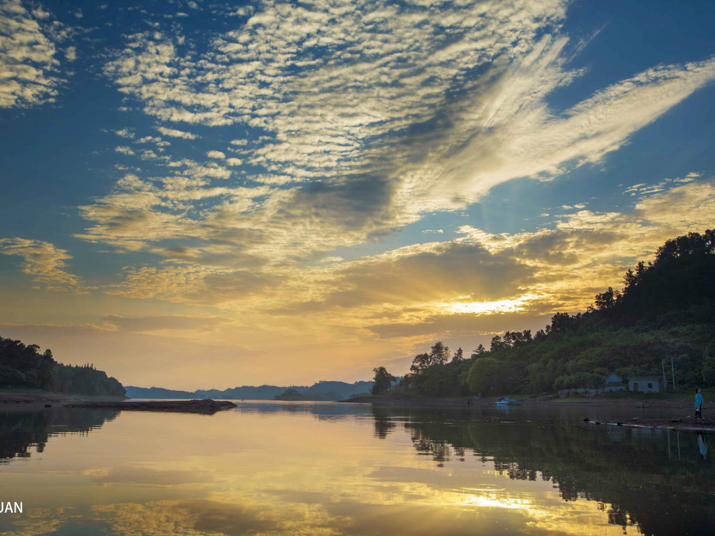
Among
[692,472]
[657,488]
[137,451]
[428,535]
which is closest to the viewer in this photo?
[428,535]

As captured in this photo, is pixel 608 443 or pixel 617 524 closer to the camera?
pixel 617 524

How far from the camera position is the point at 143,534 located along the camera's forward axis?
32.0ft

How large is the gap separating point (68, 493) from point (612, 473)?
717 inches

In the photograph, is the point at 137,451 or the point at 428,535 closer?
the point at 428,535

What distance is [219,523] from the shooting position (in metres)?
10.8

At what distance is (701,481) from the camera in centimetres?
1587

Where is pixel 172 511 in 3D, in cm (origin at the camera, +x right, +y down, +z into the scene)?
(-470, 620, 1164)

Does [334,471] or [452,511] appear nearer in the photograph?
[452,511]

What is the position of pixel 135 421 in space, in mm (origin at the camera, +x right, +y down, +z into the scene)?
(-23618, 16399, 48769)

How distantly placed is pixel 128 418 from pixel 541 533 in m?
54.3

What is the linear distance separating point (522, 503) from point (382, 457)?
10.0 m

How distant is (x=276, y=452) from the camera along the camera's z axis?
2392cm

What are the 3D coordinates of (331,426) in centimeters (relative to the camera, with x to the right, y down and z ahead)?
(-263, 1581, 4609)

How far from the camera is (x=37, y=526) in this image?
10.1 metres

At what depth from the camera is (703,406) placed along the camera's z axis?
73.1 m

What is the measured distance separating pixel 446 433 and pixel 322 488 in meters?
23.8

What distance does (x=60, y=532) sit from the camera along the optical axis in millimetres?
9672

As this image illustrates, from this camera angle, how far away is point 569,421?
167 feet

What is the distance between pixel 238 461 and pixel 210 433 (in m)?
15.7

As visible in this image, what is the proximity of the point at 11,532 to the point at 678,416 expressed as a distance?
68680 millimetres

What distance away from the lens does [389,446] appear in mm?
27513

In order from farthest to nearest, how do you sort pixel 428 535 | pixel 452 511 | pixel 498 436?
pixel 498 436, pixel 452 511, pixel 428 535
